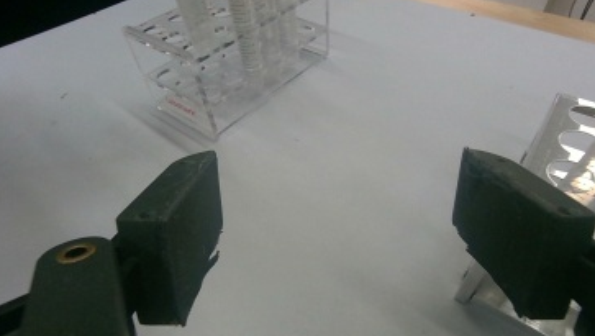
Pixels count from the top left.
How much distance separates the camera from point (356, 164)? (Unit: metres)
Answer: 0.260 meters
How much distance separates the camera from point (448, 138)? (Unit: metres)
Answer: 0.271 meters
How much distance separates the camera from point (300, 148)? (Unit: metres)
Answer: 0.276 meters
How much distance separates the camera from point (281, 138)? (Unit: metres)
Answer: 0.285 meters
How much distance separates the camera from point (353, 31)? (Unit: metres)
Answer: 0.397 meters
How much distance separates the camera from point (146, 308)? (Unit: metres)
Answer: 0.074 meters
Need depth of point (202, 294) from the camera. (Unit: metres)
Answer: 0.201 meters
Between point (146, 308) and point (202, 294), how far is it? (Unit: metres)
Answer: 0.136 meters
